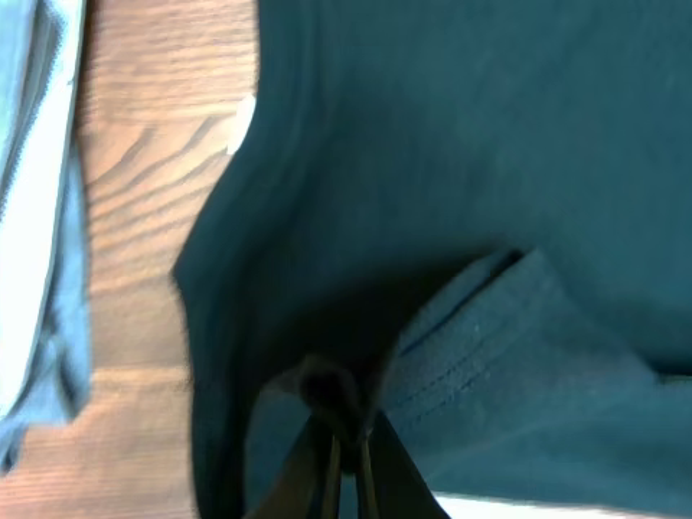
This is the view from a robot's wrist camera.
Along the camera's viewing axis, pixel (682,95) is 230 mm out.
The camera's distance to pixel (12,306) comes out to 211 mm.
In camera coordinates, pixel (665,52) has a depth of 228 mm.
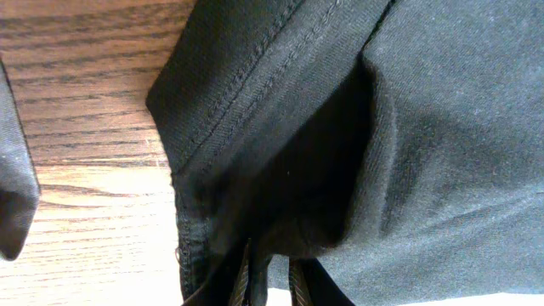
Along the camera's viewing axis, pixel (294,109) is 85 mm out.
The camera's distance to pixel (188,46) comes out to 71 mm.
In camera coordinates, pixel (235,44) has a depth of 71 mm.
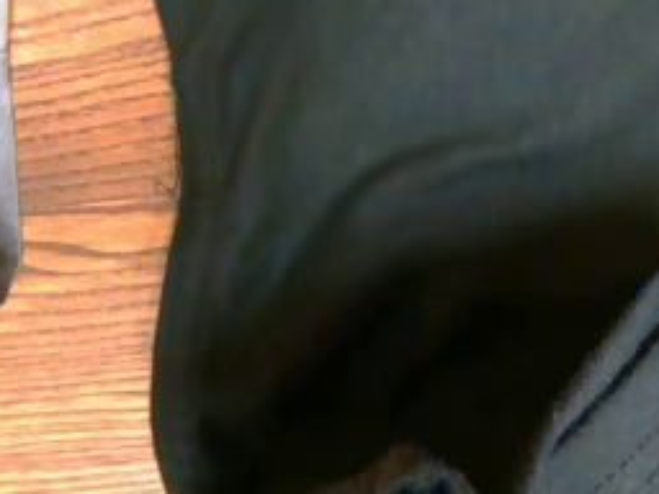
Along the camera's viewing axis, pixel (284,464) is 256 mm out.
The camera's distance to pixel (613,52) comes out to 228 mm.
In camera coordinates, pixel (32,302) has a depth of 257 mm.
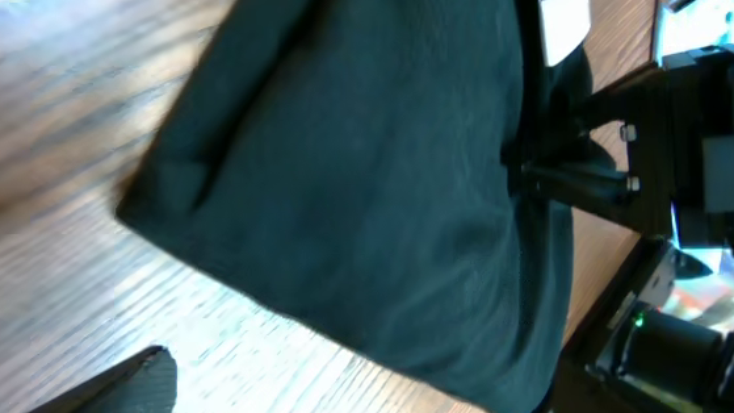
Along the camera's viewing axis, pixel (692,243) is 157 mm out.
The camera's distance to pixel (138,411) comes out to 80 mm.
In camera coordinates, pixel (349,393) has a depth of 208 mm.
